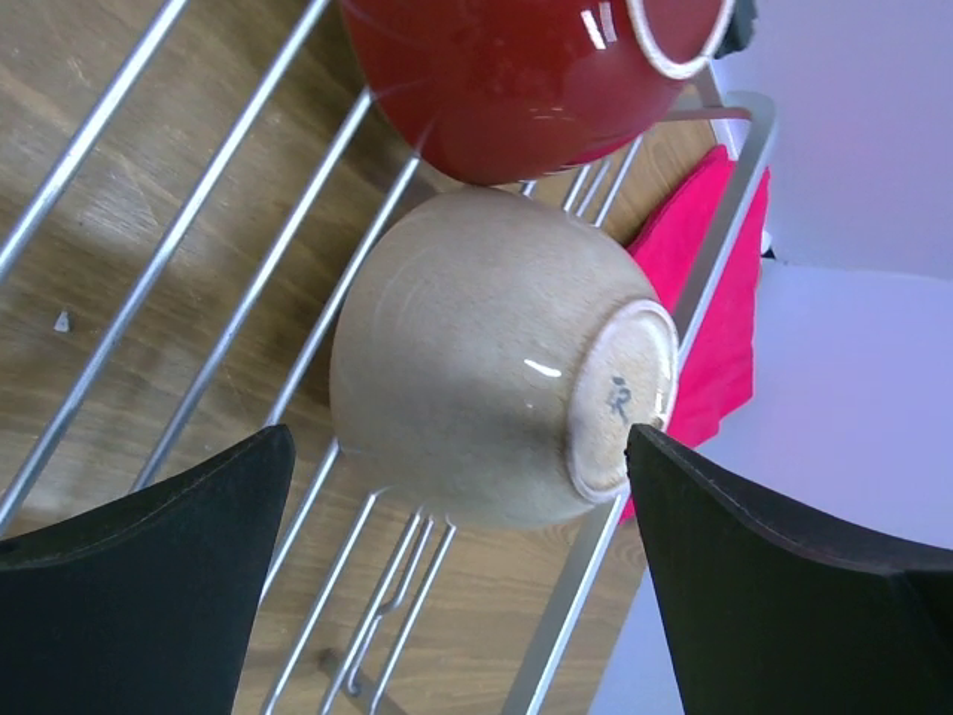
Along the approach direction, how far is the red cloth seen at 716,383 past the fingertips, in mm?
212 mm.

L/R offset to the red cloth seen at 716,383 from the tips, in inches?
Right by 8.0 in.

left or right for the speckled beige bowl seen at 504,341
Right.

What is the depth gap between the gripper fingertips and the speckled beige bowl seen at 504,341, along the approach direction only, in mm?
17 mm.

